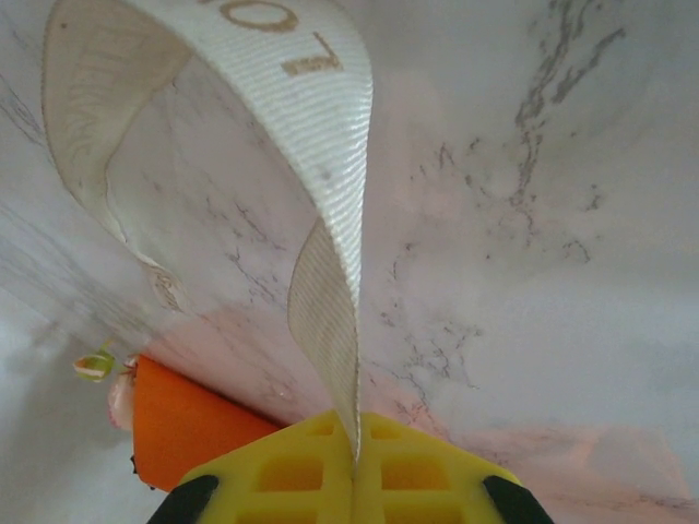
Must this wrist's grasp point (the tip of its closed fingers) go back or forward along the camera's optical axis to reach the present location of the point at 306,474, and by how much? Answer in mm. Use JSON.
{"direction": "back", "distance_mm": 21}

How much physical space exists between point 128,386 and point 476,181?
1.331ft

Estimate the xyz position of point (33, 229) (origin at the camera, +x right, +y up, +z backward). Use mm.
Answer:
(-179, 20, -241)

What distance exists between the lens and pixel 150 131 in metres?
0.118

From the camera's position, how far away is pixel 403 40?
0.227ft

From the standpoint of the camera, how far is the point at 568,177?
76mm

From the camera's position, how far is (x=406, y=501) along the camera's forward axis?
0.058 meters

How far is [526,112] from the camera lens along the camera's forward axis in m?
0.070

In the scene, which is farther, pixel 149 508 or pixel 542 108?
pixel 149 508

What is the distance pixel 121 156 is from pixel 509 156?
4.61 inches

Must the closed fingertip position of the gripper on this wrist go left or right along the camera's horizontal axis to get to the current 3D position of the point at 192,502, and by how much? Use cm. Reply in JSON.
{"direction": "left", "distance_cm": 2.2}

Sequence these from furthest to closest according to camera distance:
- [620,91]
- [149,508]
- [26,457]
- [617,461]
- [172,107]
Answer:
[149,508] → [26,457] → [617,461] → [172,107] → [620,91]

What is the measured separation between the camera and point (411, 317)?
0.140 metres

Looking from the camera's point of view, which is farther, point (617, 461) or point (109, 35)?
point (617, 461)

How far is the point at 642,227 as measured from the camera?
7.8 cm

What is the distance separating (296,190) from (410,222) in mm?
31

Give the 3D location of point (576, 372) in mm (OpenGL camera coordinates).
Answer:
(67, -32, -126)

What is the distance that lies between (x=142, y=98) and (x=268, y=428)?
13.67 inches

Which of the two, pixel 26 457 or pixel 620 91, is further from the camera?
pixel 26 457

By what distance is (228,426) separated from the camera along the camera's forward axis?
383mm

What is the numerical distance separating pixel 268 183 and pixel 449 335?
74 millimetres

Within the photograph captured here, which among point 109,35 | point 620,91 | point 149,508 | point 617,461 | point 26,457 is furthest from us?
point 149,508

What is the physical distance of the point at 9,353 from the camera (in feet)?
1.567

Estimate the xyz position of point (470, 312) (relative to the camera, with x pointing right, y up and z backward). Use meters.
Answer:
(0.035, -0.014, -0.124)

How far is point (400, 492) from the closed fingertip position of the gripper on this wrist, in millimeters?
34

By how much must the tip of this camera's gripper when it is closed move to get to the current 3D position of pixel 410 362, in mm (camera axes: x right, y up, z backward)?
(23, -3, -77)

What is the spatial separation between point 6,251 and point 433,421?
323 millimetres
